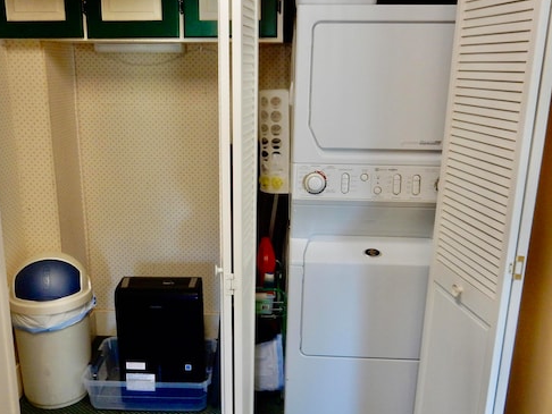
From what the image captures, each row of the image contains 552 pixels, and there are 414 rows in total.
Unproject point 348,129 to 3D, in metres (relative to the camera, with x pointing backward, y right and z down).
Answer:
(-2.08, 0.27, -0.30)

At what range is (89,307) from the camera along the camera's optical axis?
2533 mm

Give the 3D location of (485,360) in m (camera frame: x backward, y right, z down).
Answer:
(-1.75, 0.66, 0.48)

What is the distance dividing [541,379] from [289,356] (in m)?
0.91

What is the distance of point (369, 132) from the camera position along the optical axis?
208 centimetres

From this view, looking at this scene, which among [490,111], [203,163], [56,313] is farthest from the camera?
[203,163]

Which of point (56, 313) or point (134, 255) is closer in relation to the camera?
point (56, 313)

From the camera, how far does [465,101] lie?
183cm

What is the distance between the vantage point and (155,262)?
300 centimetres

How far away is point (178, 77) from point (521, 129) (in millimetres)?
1727

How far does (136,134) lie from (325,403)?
1.61m

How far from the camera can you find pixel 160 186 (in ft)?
9.45

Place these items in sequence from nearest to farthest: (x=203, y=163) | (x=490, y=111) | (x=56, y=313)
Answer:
(x=490, y=111), (x=56, y=313), (x=203, y=163)

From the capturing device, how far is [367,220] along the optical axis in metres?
2.23

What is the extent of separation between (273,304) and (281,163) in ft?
2.12

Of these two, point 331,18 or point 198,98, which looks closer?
point 331,18

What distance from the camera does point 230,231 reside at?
173cm

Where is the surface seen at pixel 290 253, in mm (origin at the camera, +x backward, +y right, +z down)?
(-2179, 56, 187)

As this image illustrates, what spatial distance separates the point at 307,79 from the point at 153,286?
1177 millimetres

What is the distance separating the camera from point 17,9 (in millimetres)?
2224

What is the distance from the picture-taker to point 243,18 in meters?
1.65

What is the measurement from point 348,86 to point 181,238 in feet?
4.49

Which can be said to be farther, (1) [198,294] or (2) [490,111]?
(1) [198,294]
